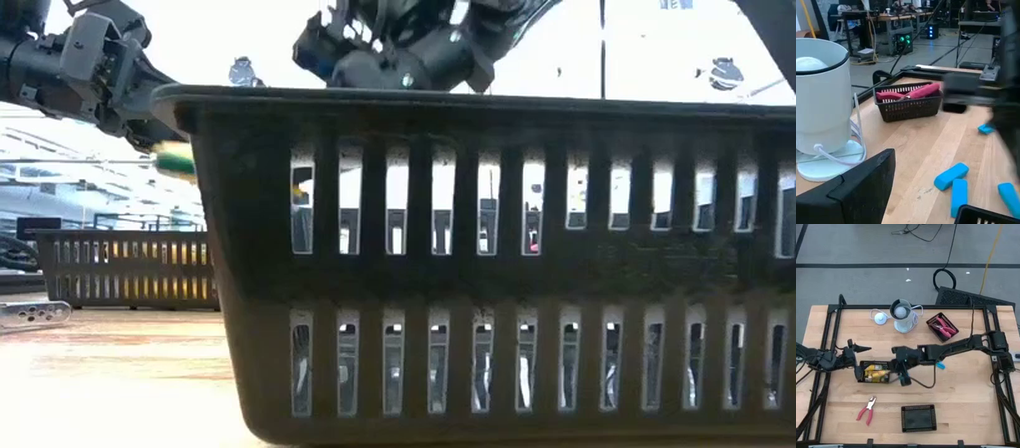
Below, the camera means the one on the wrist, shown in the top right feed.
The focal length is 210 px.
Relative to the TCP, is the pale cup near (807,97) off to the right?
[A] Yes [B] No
[B]
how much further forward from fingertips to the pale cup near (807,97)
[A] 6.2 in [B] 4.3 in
[A]
